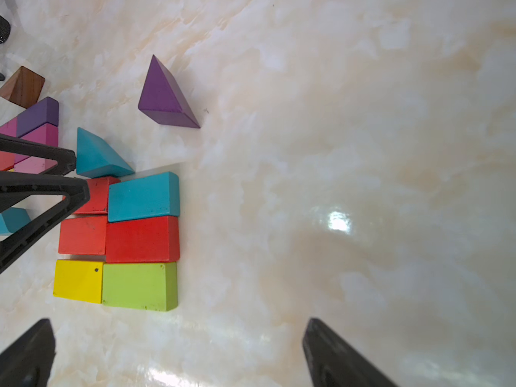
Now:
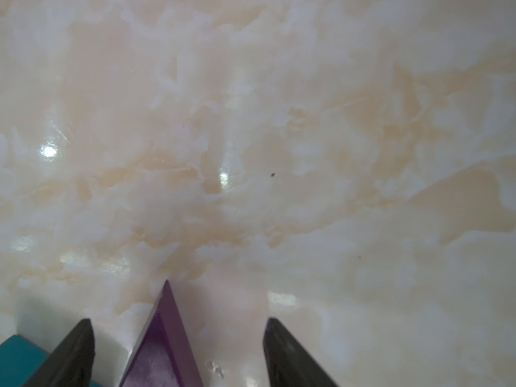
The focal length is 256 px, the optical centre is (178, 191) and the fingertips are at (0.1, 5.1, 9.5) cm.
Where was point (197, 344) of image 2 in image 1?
[192, 100]
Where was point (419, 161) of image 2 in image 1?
out of view
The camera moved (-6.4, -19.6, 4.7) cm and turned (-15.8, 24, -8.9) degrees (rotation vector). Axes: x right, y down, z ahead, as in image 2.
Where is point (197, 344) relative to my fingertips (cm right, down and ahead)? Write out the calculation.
In image 1: (192, 100)
Lens distortion: small
With the camera's turn undone = (192, 100) rotated by (15.8, -24, 8.9) degrees = (98, -6)
Disparity in y = -6 - 344 = -350 px
Pixels from centre = -6 - 191 = -197 px
Depth = (focal length · move down - pixels from centre · move ahead) / disparity = (256 · (-19.6) - (-197) · 4.7) / (-350) = (-5017.6 - (-925.9)) / (-350) = -4091.7 / (-350) = 11.7 cm
Right of the camera ≈ 0.9 cm
Down from the camera ≈ 6.5 cm
Offset = (right, down, depth) - fingertips = (0.9, 6.5, 11.7) - (0.1, 5.1, 9.5) = (0.8, 1.4, 2.2) cm
Between the fingers? no
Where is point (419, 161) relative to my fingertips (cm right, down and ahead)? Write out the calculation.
In image 1: out of view, so can't triangulate
Depth by eye ≈ 11.3 cm
Right of the camera = (x - centre x) · depth / focal length = (419 - 178) · 11.3 / 256 = 10.6 cm
Down from the camera = (y - centre y) · depth / focal length = (161 - 191) · 11.3 / 256 = -1.3 cm
Offset = (right, down, depth) - fingertips = (10.6, -1.3, 11.3) - (0.1, 5.1, 9.5) = (10.5, -6.4, 1.8) cm
Between the fingers? no
